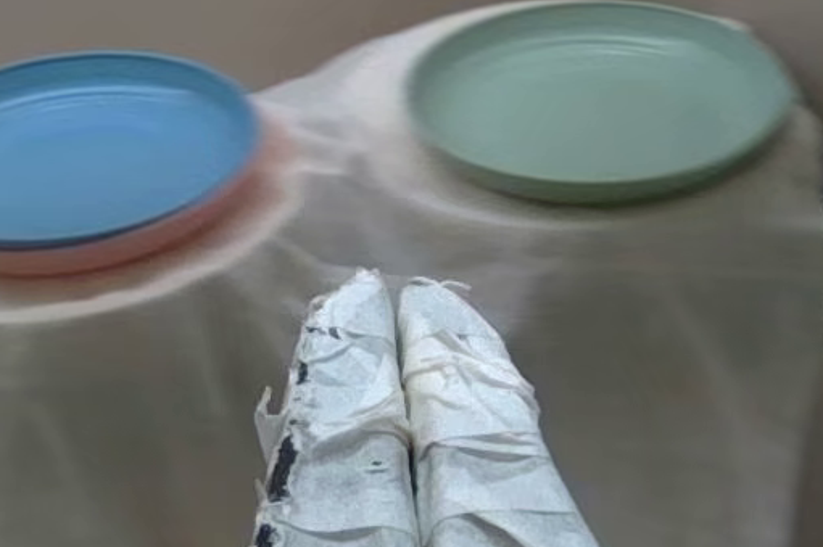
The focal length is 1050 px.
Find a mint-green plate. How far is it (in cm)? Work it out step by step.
Pixel: (595, 102)
Opposite edges: (408, 102), (793, 102)
Size in the image = 793 - 408 = 385 px
Actual size ≈ 19.6 cm
Distance from the camera = focal length × actual size / size in the image = 1050 × 19.6 / 385 = 53.5 cm
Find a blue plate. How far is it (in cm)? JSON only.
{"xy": [71, 145], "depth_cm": 56.2}
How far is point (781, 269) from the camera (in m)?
0.496
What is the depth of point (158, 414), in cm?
46.6
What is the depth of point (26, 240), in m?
0.460
